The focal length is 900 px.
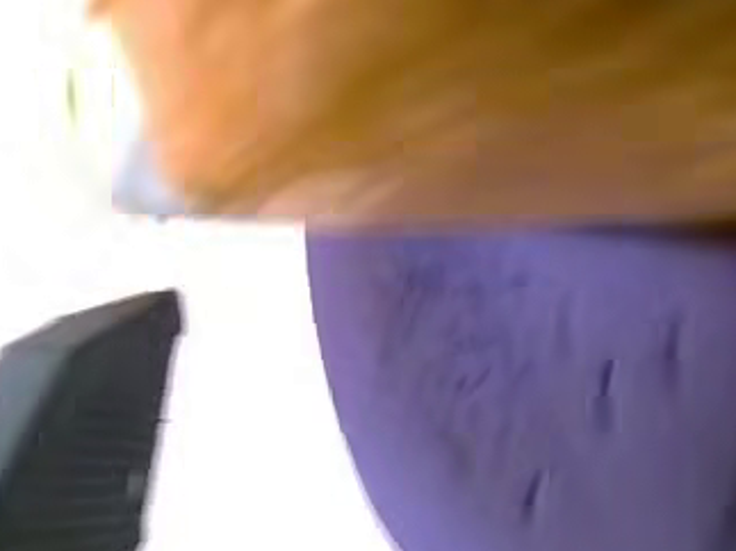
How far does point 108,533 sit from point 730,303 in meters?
0.060

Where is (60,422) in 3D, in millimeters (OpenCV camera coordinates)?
(-25, 12, 75)

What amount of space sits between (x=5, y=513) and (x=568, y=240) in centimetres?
4.8

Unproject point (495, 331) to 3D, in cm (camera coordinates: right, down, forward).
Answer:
(1.2, 0.5, 8.7)

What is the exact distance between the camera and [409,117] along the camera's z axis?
0.063 metres

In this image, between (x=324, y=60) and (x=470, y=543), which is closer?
(x=324, y=60)

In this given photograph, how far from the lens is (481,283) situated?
90mm

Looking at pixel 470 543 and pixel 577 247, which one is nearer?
pixel 577 247

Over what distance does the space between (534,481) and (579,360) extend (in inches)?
0.59

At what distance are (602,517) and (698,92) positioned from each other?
3.5 centimetres

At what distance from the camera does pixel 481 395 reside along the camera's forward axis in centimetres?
9.1

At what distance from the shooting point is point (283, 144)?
7.1 cm

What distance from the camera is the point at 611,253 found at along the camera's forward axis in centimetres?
6.9

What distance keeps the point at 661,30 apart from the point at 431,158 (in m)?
0.020

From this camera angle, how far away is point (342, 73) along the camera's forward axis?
6.1cm

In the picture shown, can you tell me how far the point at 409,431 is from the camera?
107mm

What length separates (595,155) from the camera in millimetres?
62

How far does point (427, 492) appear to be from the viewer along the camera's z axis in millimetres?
104

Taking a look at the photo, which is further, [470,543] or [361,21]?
[470,543]

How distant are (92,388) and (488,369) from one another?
0.123 feet

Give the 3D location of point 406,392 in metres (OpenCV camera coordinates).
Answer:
(0.005, 0.014, 0.107)
